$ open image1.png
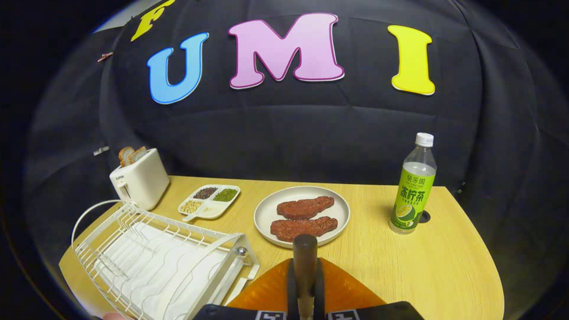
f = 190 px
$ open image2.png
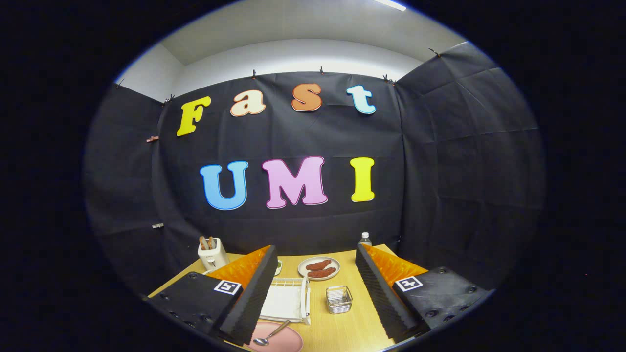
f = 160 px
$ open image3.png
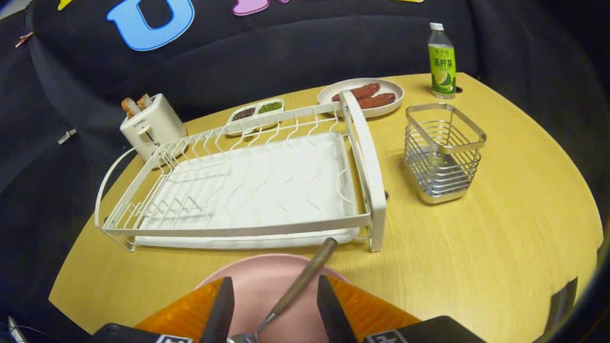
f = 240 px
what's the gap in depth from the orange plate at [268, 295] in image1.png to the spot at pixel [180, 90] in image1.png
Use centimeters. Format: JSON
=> {"result_cm": 52.1}
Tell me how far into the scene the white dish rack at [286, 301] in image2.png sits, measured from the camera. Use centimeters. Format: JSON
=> {"result_cm": 42.4}
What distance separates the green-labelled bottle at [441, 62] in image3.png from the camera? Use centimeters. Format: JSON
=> {"result_cm": 39.6}
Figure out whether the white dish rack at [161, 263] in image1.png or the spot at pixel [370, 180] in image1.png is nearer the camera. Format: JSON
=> {"result": "white dish rack at [161, 263] in image1.png"}
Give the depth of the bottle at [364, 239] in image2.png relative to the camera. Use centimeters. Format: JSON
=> {"result_cm": 62.2}
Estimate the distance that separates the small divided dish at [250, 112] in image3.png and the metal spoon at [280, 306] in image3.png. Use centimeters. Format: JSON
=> {"result_cm": 54.9}
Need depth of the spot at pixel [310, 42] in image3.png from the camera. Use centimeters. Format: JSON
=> {"result_cm": 63.4}
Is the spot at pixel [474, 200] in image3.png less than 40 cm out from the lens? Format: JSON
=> {"result": true}
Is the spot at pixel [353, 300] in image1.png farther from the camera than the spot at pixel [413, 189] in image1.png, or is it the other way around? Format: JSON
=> {"result": "spot at pixel [413, 189] in image1.png"}
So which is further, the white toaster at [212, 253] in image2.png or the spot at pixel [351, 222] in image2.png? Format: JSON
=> {"result": "spot at pixel [351, 222] in image2.png"}
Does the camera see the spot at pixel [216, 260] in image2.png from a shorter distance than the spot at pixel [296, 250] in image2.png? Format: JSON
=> {"result": true}
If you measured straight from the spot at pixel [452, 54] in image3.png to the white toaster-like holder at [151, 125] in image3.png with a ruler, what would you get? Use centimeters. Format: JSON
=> {"result_cm": 69.9}
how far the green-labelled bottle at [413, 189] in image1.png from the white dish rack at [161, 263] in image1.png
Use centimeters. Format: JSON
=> {"result_cm": 48.3}
